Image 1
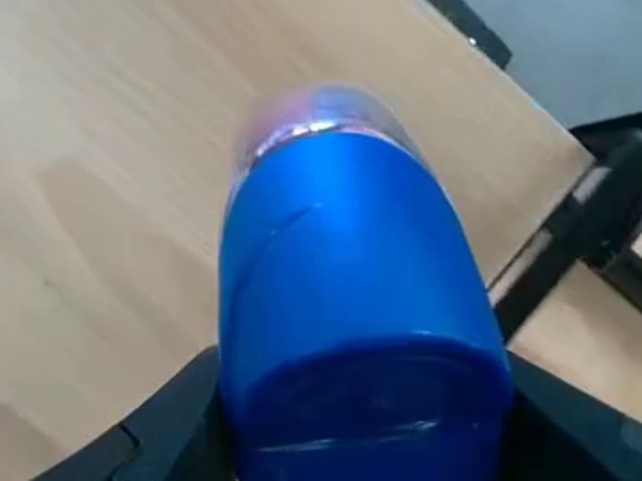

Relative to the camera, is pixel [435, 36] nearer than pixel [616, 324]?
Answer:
yes
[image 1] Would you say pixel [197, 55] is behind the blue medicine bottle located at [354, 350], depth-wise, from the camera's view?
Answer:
yes
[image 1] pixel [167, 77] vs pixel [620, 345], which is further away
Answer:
pixel [620, 345]
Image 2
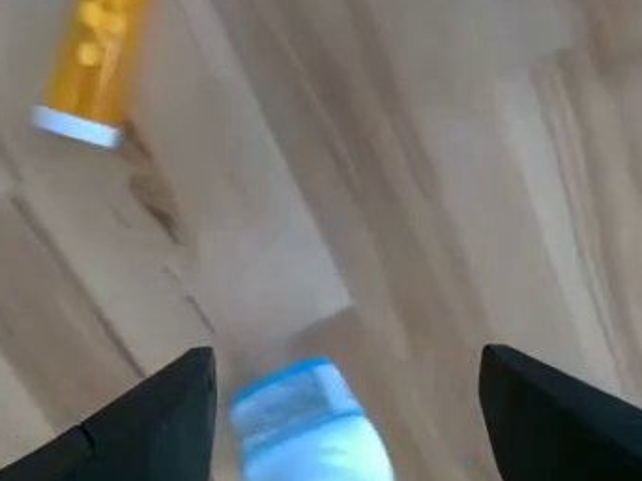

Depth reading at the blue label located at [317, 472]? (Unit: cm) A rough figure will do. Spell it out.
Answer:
eighteen centimetres
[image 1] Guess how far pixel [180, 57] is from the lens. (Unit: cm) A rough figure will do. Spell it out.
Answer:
twenty centimetres
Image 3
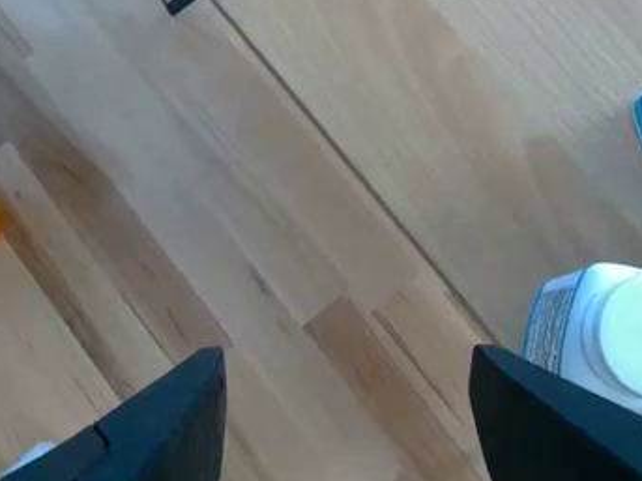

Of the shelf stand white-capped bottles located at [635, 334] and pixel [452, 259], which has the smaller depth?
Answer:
the shelf stand white-capped bottles located at [635, 334]
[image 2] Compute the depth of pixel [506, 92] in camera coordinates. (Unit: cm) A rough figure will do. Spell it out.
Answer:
twenty-six centimetres
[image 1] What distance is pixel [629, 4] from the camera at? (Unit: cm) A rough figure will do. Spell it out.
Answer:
one hundred twenty-eight centimetres
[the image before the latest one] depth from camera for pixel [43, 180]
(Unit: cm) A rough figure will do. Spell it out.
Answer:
twenty-two centimetres
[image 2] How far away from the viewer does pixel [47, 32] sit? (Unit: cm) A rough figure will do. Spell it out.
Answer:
twenty-one centimetres
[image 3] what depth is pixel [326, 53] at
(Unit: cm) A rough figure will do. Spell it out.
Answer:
thirty centimetres
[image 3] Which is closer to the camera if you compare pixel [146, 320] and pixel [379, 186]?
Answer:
pixel [379, 186]
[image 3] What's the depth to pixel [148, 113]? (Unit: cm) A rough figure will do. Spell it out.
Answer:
forty-six centimetres
